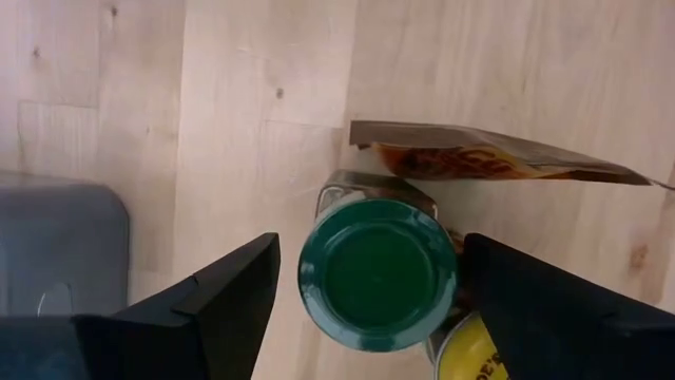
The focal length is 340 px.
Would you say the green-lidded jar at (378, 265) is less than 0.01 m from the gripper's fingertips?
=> No.
